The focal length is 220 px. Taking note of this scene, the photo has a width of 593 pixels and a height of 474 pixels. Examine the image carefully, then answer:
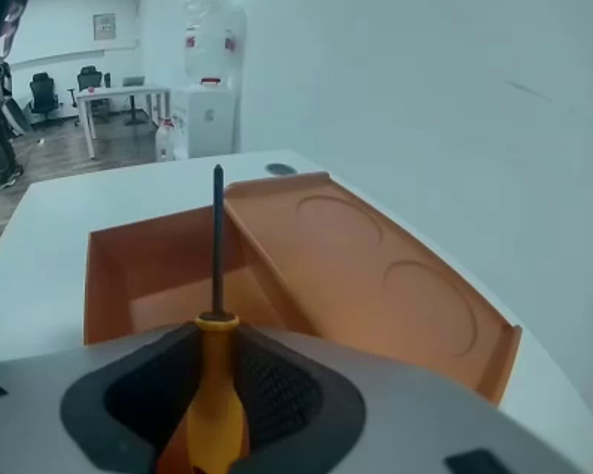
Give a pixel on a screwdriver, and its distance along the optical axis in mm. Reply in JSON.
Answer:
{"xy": [213, 404], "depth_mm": 100}

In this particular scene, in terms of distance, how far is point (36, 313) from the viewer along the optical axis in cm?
11.2

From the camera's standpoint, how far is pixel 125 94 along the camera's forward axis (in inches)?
64.71

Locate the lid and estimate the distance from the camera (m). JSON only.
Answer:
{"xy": [389, 282], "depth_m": 0.183}

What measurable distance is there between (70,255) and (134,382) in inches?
9.04

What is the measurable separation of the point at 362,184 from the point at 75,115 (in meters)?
5.474

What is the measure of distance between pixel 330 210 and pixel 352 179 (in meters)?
0.576

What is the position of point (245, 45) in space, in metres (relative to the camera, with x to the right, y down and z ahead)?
(-0.193, -0.968, 0.890)

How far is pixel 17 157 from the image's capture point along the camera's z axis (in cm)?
137.8

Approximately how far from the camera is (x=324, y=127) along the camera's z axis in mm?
770

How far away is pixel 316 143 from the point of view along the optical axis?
0.819 metres

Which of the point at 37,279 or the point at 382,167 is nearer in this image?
the point at 37,279

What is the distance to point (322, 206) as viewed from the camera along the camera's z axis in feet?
0.770

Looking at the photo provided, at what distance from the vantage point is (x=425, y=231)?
629mm

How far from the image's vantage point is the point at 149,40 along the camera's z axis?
2.139 m

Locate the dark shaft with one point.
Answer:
(218, 233)

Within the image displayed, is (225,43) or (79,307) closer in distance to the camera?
(79,307)

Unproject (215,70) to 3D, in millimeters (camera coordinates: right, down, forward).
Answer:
(-376, -887, 948)

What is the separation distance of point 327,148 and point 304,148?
0.368ft

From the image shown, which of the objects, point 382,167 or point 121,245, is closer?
point 121,245

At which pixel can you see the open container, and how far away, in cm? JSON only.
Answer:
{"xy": [151, 282], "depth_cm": 17.7}
